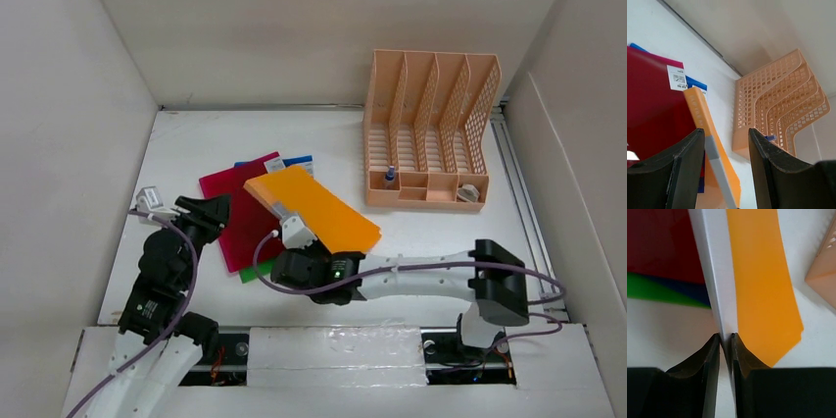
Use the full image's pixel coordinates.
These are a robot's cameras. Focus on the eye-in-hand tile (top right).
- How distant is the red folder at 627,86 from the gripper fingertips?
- 30.9 centimeters
